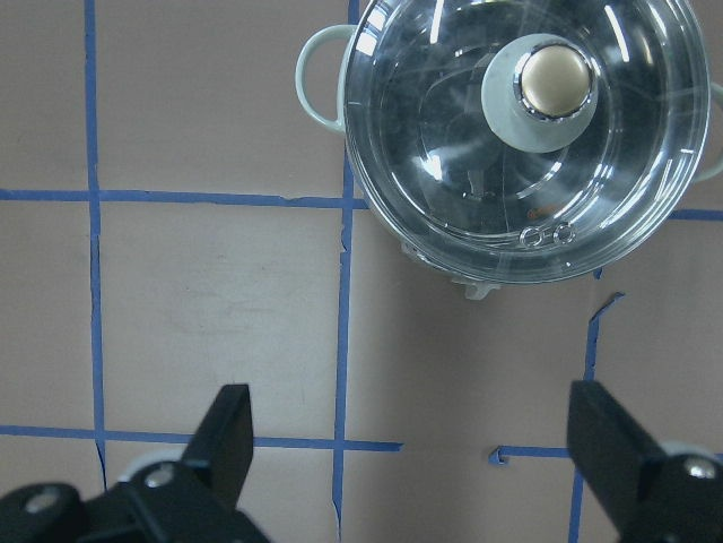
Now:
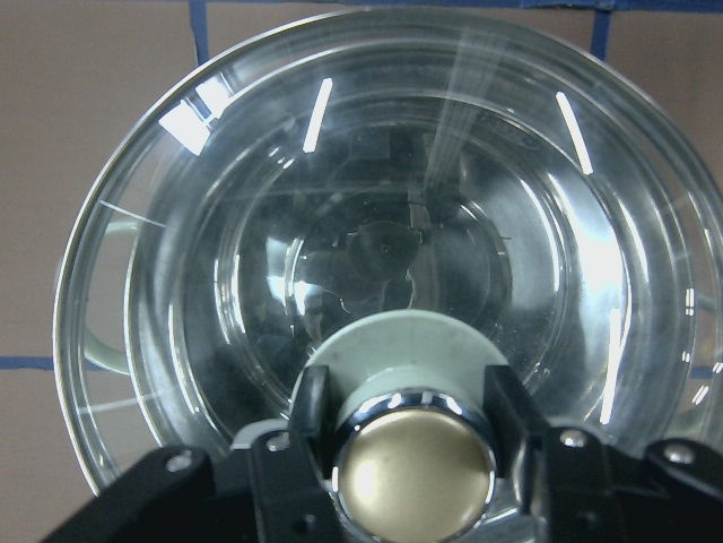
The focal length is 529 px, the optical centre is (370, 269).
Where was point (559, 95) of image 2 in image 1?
out of view
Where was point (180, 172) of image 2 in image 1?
out of view
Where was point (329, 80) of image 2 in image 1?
out of view
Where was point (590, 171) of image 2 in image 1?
out of view
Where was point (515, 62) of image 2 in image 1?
out of view
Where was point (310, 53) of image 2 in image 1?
out of view
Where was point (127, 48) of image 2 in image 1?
out of view
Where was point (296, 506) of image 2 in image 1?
on the gripper
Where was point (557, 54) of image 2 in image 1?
out of view
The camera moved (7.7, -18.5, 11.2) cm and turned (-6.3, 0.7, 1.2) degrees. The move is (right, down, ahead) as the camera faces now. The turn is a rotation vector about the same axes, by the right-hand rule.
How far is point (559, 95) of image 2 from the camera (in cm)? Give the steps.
Match in image 1: out of view, so can't triangulate
Estimated depth ≈ 19.6 cm
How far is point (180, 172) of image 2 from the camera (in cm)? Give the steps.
Match in image 1: out of view, so can't triangulate
Estimated depth ≈ 20.0 cm
